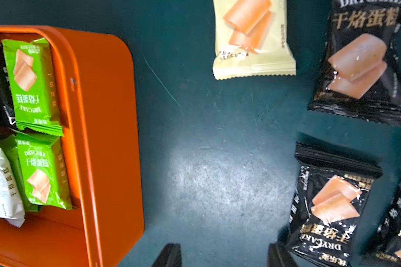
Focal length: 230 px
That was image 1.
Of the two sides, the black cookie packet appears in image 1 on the right.
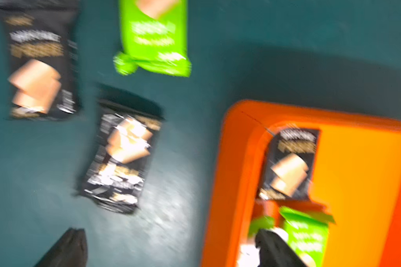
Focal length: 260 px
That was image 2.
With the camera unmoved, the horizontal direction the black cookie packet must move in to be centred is right.
